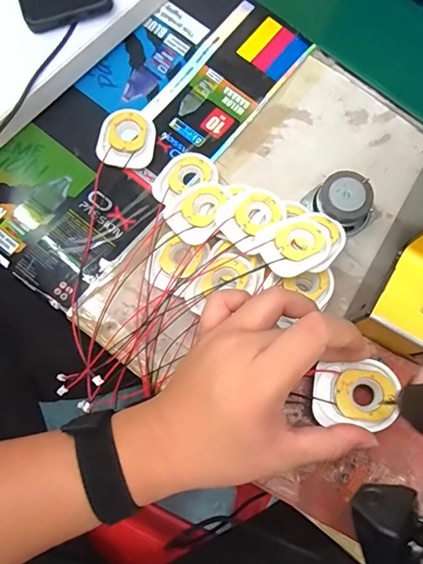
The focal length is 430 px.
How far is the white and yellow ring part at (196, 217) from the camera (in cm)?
36.4
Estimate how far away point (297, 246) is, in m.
0.34
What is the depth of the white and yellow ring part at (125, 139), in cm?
39.0
